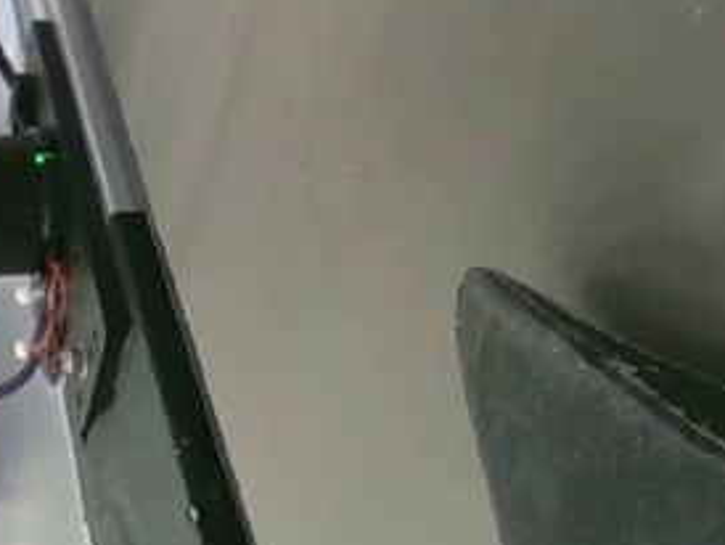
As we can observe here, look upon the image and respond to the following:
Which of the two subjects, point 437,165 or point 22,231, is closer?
point 437,165

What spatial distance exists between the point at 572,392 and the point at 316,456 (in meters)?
0.13

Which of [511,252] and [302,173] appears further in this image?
[302,173]

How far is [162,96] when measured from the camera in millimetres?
328

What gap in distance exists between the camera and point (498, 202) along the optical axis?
6.73 inches

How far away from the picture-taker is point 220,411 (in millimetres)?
293

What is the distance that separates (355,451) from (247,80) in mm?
99

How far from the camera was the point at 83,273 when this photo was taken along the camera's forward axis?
387 mm

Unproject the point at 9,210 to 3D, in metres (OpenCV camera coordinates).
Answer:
(-0.146, -0.025, 0.413)

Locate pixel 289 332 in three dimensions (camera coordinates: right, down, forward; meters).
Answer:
(-0.018, 0.014, 0.249)

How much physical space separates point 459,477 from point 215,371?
0.12 meters

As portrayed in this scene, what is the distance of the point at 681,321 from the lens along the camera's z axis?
13.9 centimetres

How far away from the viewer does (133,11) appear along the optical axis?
14.04 inches

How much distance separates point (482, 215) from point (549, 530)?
0.209 ft

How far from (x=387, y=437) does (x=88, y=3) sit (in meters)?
0.30

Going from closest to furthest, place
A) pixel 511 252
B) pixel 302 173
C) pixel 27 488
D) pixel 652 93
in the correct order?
pixel 652 93, pixel 511 252, pixel 302 173, pixel 27 488

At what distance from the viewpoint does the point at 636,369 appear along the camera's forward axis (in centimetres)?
11.2

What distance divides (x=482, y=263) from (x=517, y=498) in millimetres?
51

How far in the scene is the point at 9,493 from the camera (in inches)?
24.97

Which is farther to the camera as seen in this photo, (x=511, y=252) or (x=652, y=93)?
(x=511, y=252)

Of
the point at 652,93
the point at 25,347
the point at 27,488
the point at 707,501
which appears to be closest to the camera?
the point at 707,501

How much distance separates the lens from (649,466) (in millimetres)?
100

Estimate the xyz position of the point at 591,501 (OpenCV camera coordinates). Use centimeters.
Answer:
(2.2, 2.3, 11.3)
